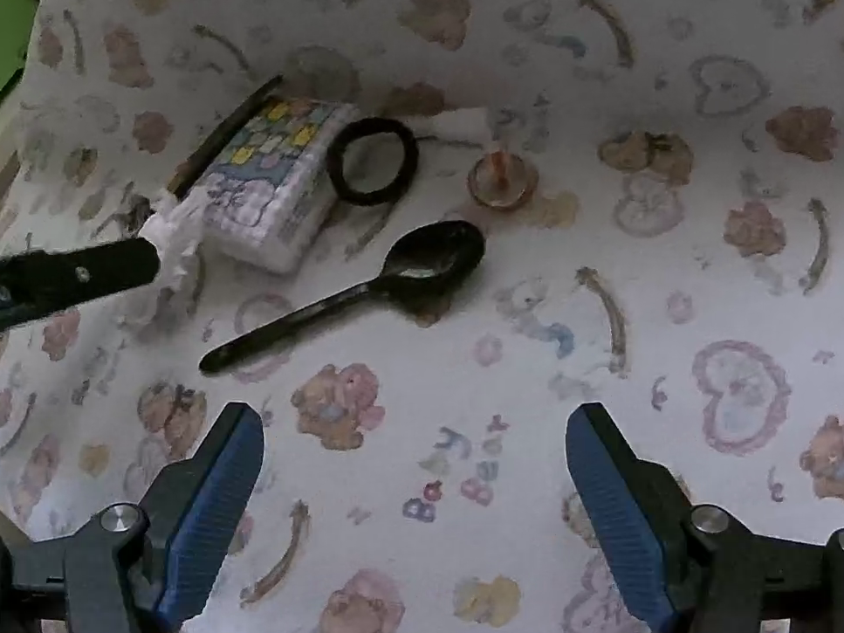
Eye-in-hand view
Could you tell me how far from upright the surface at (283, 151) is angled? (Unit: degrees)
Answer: 88
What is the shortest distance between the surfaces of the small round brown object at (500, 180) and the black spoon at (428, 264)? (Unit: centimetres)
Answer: 1.6
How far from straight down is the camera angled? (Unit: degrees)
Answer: 30
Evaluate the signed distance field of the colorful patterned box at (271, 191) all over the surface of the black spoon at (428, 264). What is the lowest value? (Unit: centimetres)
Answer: 1.5
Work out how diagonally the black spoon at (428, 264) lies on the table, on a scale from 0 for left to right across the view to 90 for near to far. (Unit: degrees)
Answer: 12
